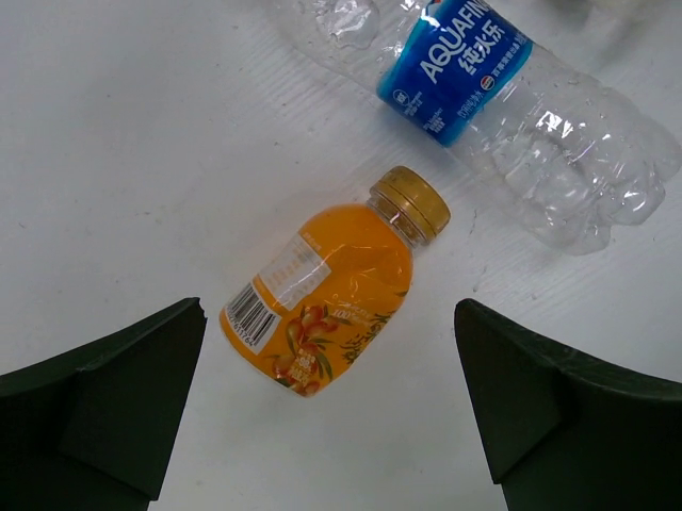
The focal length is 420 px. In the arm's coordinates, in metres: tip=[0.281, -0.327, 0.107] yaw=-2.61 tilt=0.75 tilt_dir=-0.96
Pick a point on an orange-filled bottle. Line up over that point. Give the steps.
Orange-filled bottle: pixel (325, 299)
Spot straight below the gripper: (336, 287)
Gap right in the picture ≈ -0.004 m
Gap up in the picture ≈ -0.006 m
Picture right, in the arm's axes = (cos(yaw), sin(yaw)) = (cos(-2.61), sin(-2.61)) = (-0.862, -0.507)
Picture up, in the arm's axes = (-sin(yaw), cos(yaw)) = (0.507, -0.862)
Move = gap right × picture right + gap up × picture up = -0.004 × (-0.862, -0.507) + (-0.006) × (0.507, -0.862) = (0.000, 0.007) m
Target = tip + move = (0.281, -0.327) + (0.000, 0.007) = (0.281, -0.320) m
Distance to move = √(0.000² + 0.007²) = 0.007 m
Lined up already (within 0.02 m)? 0.007 < 0.02, so yes
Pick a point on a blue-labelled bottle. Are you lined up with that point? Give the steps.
Blue-labelled bottle: pixel (480, 96)
Spot straight below the gripper: (336, 287)
Gap right in the picture ≈ 0.057 m
Gap up in the picture ≈ 0.078 m
Picture right, in the arm's axes = (cos(yaw), sin(yaw)) = (cos(-2.61), sin(-2.61)) = (-0.862, -0.507)
Picture up, in the arm's axes = (-sin(yaw), cos(yaw)) = (0.507, -0.862)
Move = gap right × picture right + gap up × picture up = 0.057 × (-0.862, -0.507) + 0.078 × (0.507, -0.862) = (-0.010, -0.096) m
Target = tip + move = (0.281, -0.327) + (-0.010, -0.096) = (0.271, -0.423) m
Distance to move = √((-0.010)² + (-0.096)²) = 0.097 m
Lined up (within 0.02 m)? 0.097 ≥ 0.02, so no
